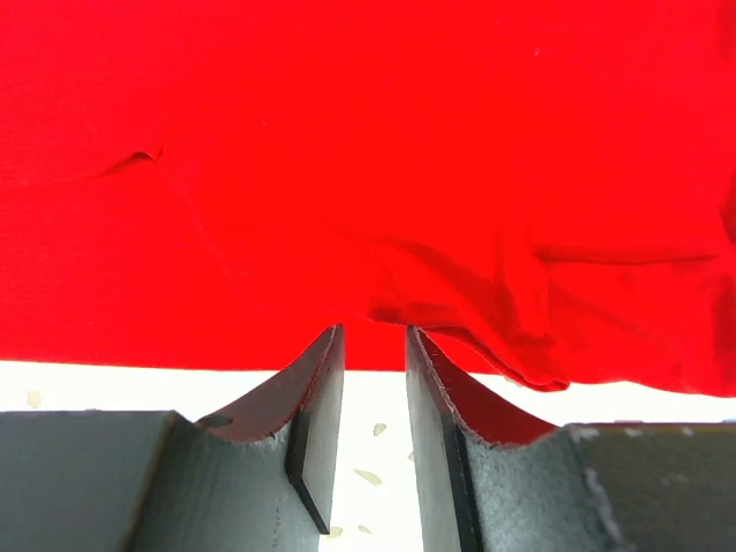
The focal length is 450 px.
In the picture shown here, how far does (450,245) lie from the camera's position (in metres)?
0.143

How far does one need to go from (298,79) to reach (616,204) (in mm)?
125

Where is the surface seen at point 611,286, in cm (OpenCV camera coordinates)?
(7.3, 0.1, 14.0)

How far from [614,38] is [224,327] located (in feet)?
0.653

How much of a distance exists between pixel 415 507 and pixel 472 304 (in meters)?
0.146

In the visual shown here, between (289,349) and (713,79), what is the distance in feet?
0.651

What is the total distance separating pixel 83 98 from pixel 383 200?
0.149 meters

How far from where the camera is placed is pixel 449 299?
0.476ft

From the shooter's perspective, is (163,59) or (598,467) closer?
(598,467)

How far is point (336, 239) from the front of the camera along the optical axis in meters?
0.149

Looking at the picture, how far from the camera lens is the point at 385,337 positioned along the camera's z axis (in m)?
0.205

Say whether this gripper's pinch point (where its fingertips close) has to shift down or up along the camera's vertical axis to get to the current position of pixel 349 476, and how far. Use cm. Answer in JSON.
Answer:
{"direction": "down", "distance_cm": 8.5}

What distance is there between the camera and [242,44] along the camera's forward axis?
0.179 m

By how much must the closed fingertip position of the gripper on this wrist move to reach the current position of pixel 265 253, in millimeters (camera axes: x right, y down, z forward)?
(-37, -28, 4)

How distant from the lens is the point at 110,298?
22.6 cm

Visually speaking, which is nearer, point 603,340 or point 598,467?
point 598,467

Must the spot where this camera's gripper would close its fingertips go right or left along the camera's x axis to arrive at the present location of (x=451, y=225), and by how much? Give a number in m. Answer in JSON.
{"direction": "right", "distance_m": 0.025}

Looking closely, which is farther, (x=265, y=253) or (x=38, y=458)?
(x=265, y=253)

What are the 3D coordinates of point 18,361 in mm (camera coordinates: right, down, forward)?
(-205, 45, 256)

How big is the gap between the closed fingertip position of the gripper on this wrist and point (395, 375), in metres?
0.071

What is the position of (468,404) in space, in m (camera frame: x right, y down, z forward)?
(0.017, 0.023, 0.084)

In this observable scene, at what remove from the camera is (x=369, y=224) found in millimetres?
146

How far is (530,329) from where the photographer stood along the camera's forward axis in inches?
5.58

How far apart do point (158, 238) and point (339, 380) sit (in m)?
0.129

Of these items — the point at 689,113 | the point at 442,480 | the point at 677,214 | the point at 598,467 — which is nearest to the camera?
the point at 598,467

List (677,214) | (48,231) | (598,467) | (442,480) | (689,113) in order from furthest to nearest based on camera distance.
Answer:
1. (48,231)
2. (689,113)
3. (677,214)
4. (442,480)
5. (598,467)

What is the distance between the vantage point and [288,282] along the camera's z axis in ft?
0.505
